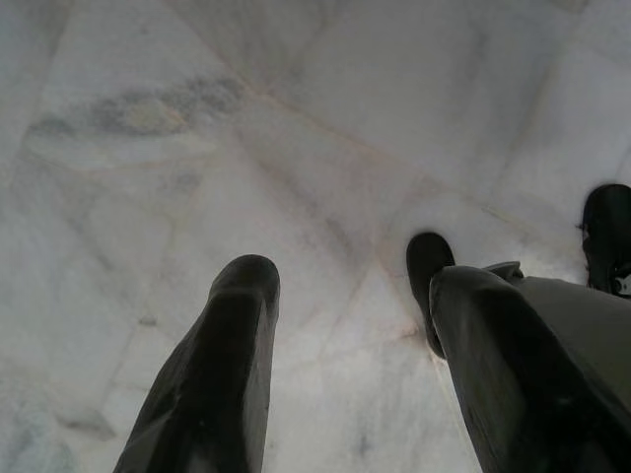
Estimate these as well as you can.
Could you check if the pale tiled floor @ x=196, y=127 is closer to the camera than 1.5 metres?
yes
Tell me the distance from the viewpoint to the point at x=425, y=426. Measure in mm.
That's 667 millimetres.
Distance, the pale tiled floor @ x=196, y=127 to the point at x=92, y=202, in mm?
235 millimetres
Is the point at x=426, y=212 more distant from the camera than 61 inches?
no
